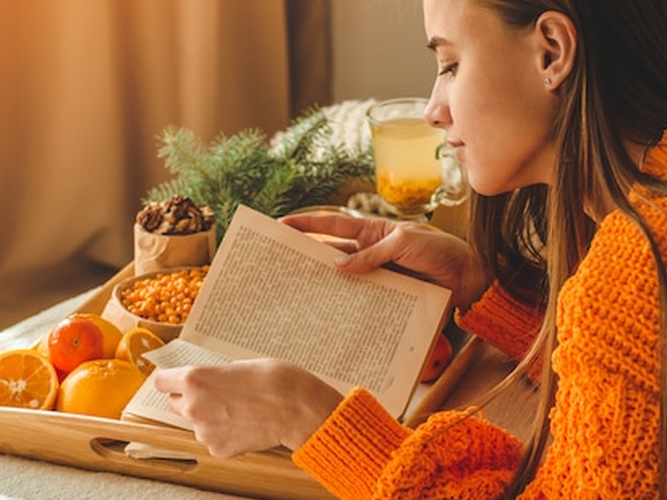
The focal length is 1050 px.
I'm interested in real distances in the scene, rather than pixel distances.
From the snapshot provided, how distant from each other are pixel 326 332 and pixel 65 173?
1.22 m

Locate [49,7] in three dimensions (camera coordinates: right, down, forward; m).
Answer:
(-0.55, -0.47, 2.04)

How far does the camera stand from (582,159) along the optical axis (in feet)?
2.71

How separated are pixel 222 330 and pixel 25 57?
119 cm

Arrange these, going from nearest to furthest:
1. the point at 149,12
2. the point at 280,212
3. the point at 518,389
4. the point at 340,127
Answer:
1. the point at 518,389
2. the point at 280,212
3. the point at 340,127
4. the point at 149,12

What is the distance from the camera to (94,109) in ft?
7.08

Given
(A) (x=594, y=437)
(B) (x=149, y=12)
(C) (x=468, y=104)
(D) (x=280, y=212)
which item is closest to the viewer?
(A) (x=594, y=437)

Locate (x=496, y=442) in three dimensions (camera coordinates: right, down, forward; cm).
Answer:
(14, 16, 88)

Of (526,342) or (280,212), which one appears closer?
(526,342)

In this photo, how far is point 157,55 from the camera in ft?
7.46

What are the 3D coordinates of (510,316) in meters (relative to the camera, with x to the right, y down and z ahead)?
(0.19, 0.07, 1.14)

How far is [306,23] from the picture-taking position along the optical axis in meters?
2.69

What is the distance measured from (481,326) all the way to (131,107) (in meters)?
1.36

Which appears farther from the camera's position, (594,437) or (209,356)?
(209,356)

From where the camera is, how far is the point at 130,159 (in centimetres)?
233

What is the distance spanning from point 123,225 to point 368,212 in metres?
1.01

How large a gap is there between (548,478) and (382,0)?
196 cm

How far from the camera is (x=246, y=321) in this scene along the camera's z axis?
1.06 m

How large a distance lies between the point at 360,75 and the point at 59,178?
2.99ft

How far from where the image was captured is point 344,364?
1029 mm

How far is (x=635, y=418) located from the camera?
0.72 m

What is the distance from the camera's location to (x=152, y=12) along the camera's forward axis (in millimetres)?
2232

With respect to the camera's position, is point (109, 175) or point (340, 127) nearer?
point (340, 127)
